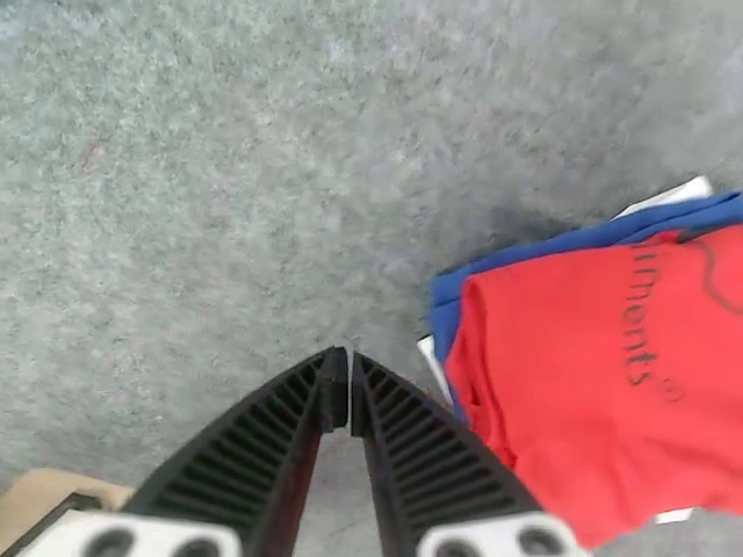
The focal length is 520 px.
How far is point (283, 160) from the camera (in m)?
0.25
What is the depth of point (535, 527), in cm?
7.5
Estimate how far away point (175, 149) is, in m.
0.24
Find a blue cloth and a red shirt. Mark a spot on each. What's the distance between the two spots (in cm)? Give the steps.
Blue cloth: at (715, 211), depth ≈ 26.1 cm
Red shirt: at (594, 364), depth ≈ 23.8 cm
Difference in the image plane ≈ 10.0 cm
Depth difference = 26.1 − 23.8 = 2.3 cm
Straight-line distance = √(difference in the image plane² + depth difference²) = √(10.0² + 2.3²) = 10.3 cm
